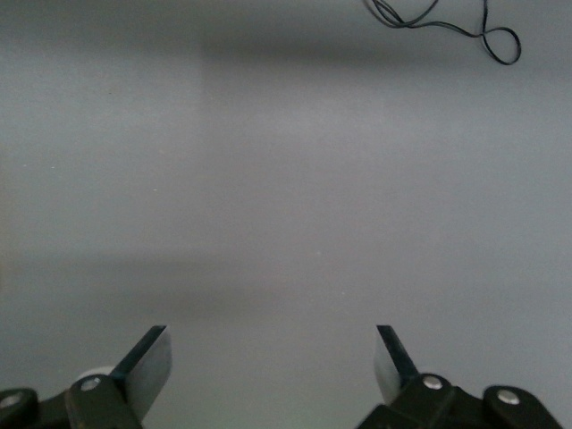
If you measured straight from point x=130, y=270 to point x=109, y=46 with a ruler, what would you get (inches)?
About 14.1in.
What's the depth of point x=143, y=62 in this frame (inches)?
About 21.0in.
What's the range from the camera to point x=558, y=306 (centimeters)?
About 64.2cm.
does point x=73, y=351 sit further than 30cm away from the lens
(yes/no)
Yes.
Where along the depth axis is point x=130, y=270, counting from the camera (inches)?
About 23.1in.
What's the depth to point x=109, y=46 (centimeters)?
About 52.7cm.
